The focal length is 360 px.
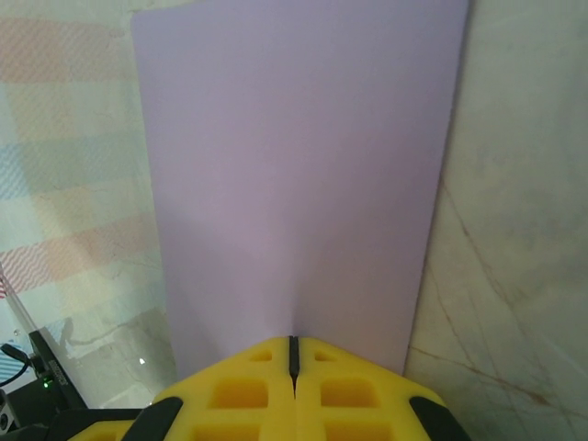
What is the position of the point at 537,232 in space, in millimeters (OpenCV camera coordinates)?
(35, 2, 50)

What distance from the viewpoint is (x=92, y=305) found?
233mm

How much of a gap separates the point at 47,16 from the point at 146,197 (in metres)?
0.092

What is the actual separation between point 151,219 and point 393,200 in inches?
3.95

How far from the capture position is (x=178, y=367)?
6.23 inches

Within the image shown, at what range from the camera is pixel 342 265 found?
0.077 meters

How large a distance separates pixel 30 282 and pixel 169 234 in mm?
357

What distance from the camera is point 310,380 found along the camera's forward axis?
0.068 meters

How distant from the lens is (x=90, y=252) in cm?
20.2

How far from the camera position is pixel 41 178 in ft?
0.757

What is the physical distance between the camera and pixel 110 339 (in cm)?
22.4

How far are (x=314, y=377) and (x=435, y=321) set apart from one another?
0.025m

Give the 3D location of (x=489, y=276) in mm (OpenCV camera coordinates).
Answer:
(31, 9, 57)

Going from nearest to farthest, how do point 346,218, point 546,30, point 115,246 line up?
point 546,30
point 346,218
point 115,246

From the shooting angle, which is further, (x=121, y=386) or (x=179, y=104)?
(x=121, y=386)

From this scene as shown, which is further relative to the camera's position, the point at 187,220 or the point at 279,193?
the point at 187,220

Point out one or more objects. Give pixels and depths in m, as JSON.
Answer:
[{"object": "paper", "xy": [294, 166], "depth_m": 0.078}]

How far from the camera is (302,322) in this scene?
0.299 feet
